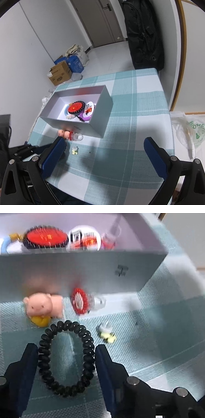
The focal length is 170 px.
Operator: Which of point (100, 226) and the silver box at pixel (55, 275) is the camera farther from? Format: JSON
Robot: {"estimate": "point (100, 226)"}
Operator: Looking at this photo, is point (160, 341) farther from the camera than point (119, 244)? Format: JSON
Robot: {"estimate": false}
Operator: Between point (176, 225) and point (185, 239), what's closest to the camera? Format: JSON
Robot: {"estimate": "point (176, 225)"}
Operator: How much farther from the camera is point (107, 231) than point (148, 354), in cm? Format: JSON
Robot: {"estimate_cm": 4.7}
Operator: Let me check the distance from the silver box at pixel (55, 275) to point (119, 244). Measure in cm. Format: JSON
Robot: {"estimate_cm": 11.3}
